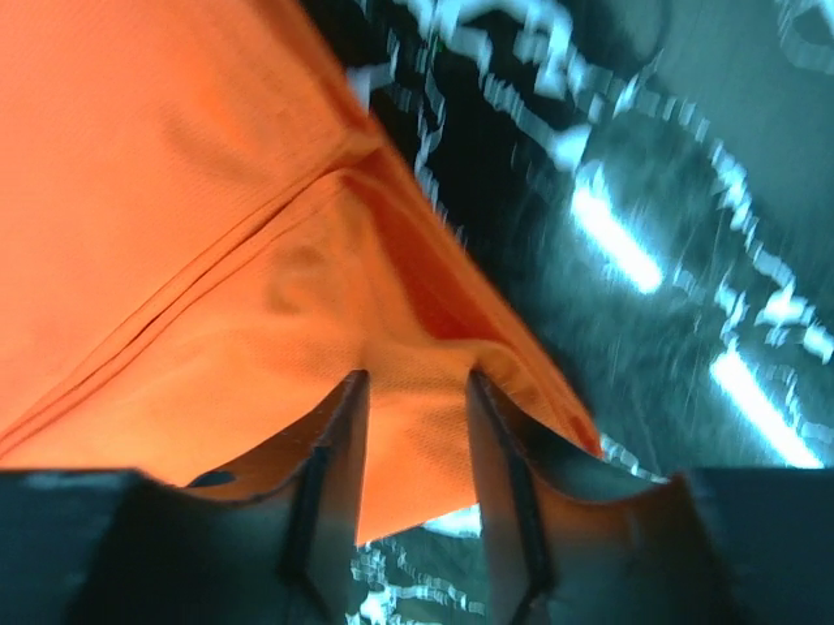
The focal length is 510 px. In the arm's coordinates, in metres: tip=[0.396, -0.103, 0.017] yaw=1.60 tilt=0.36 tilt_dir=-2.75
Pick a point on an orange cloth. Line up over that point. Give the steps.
Orange cloth: pixel (224, 244)
Going straight down, the gripper lands at: (417, 380)
Gap right in the picture ≈ -0.050 m
Gap up in the picture ≈ 0.041 m
Picture right, in the arm's axes = (cos(yaw), sin(yaw)) = (cos(1.60), sin(1.60)) = (-0.029, 1.000)
Picture up, in the arm's axes = (-sin(yaw), cos(yaw)) = (-1.000, -0.029)
Move = gap right × picture right + gap up × picture up = -0.050 × (-0.029, 1.000) + 0.041 × (-1.000, -0.029) = (-0.040, -0.051) m
Target = tip + move = (0.396, -0.103) + (-0.040, -0.051) = (0.356, -0.154) m
Distance to move = √((-0.040)² + (-0.051)²) = 0.065 m
Already lined up (within 0.02 m)? 0.065 ≥ 0.02, so no
